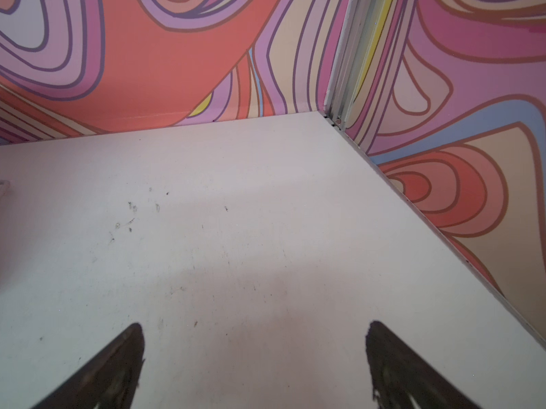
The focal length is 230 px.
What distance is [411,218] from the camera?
276 mm

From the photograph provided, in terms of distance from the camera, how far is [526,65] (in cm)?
22.0

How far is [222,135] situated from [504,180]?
342mm

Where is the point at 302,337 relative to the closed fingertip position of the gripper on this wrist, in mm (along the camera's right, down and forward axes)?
(27, 43, 80)

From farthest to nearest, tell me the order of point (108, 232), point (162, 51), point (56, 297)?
point (162, 51), point (108, 232), point (56, 297)

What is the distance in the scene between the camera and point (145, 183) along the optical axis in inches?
10.54

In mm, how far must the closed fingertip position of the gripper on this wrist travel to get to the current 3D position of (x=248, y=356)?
85

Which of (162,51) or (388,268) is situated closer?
(388,268)

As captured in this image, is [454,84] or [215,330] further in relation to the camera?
[454,84]

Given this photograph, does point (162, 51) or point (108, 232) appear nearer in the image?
point (108, 232)

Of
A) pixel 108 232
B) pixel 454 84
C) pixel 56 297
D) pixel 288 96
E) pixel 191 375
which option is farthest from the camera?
pixel 288 96

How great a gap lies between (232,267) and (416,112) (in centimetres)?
30.7

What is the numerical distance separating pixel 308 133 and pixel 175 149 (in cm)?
21.2

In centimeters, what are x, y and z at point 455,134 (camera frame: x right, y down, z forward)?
(21.2, -7.6, 28.2)

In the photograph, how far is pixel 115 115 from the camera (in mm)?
357

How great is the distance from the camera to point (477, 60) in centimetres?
25.1

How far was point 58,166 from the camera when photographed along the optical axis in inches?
10.75

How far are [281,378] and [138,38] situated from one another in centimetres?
41.1

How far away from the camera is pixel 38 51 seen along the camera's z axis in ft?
0.931

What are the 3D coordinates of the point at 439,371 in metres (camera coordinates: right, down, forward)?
(0.119, 0.112, 0.173)

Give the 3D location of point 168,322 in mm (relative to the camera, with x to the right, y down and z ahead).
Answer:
(-80, 84, 170)

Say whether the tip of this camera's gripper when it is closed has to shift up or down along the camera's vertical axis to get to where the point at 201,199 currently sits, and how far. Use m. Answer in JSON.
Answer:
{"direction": "up", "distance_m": 0.056}

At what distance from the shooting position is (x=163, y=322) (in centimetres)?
17.0

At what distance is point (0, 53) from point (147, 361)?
40.6 centimetres

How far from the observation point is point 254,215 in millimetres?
253

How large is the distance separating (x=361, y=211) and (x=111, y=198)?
0.935 ft

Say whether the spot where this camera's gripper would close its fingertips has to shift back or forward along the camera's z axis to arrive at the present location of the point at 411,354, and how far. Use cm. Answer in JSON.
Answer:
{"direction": "back", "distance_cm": 1.9}
